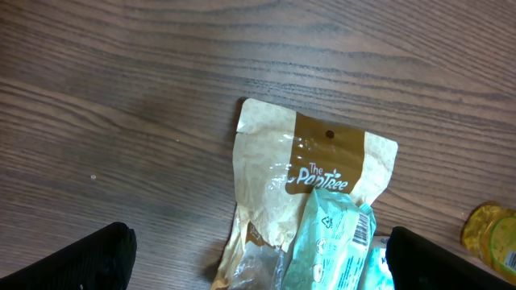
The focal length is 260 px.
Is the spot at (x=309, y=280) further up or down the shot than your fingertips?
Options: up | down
down
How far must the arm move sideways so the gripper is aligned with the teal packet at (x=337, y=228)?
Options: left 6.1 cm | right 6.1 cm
right 6.1 cm
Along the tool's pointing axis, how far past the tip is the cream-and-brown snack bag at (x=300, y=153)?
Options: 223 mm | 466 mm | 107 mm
107 mm
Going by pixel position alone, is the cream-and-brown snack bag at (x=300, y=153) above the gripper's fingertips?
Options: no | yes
yes
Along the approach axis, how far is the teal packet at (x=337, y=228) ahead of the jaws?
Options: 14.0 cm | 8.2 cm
8.2 cm
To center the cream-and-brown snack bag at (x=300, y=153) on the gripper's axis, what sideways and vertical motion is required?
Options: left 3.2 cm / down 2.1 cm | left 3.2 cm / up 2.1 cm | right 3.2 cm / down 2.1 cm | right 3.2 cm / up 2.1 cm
right 3.2 cm / down 2.1 cm
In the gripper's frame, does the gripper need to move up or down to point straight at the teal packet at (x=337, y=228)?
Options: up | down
down
